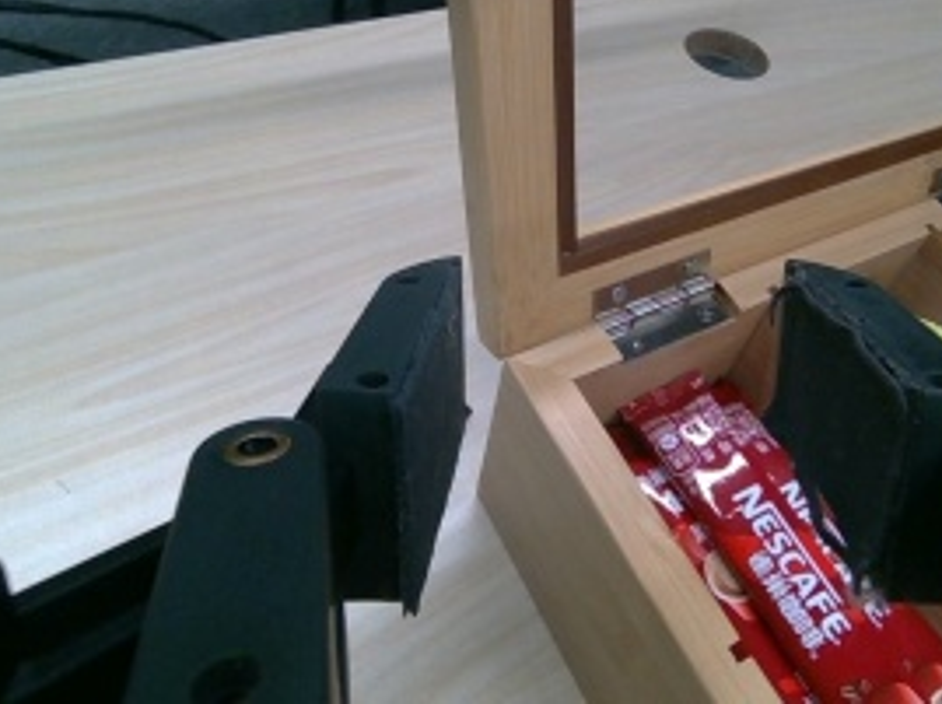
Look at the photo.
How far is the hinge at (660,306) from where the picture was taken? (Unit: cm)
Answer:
20.1 cm
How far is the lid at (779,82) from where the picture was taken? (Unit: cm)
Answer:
20.9 cm
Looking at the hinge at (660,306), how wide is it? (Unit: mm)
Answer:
17 mm
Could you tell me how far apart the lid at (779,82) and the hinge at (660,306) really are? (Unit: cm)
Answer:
7.0 cm
